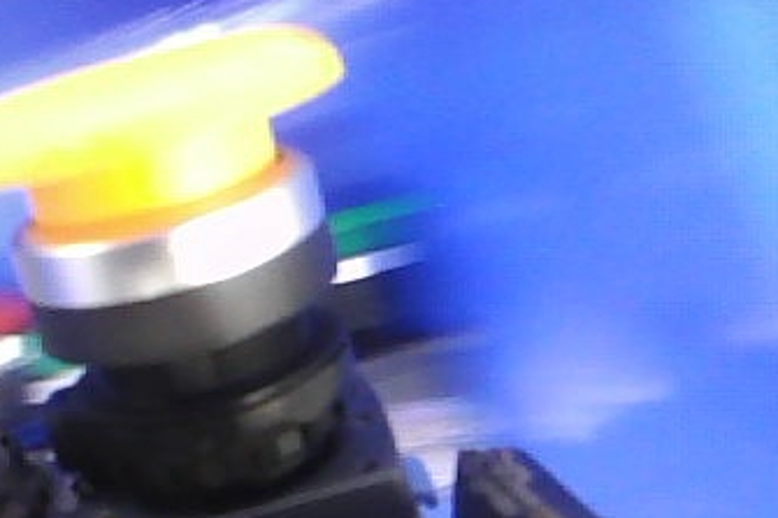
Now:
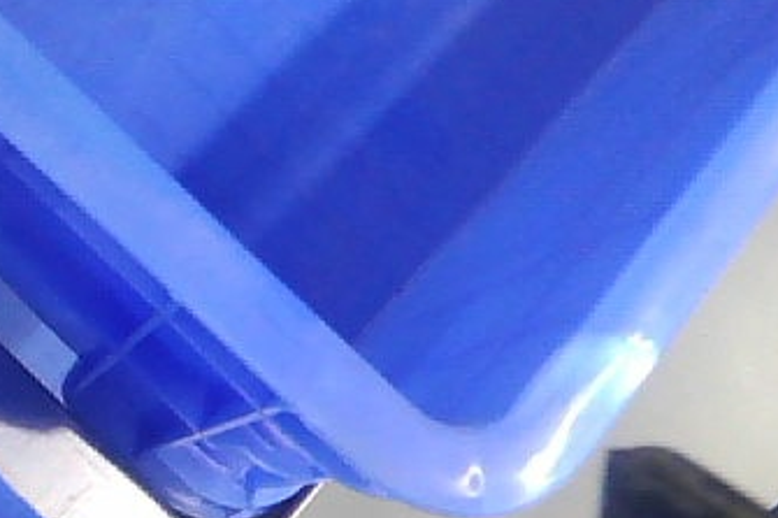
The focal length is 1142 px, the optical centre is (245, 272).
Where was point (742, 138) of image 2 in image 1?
out of view
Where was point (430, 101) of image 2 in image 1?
out of view
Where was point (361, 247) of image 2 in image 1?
out of view
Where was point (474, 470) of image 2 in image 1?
out of view
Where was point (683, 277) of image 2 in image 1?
out of view
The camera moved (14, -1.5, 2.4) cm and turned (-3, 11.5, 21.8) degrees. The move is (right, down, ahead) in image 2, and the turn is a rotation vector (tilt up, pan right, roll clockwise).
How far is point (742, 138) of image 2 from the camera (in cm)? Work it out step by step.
Same point in image 1: out of view, so can't triangulate
Depth by eye ≈ 22.7 cm
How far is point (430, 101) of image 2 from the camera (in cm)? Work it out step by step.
Same point in image 1: out of view, so can't triangulate
Depth by eye ≈ 39.4 cm
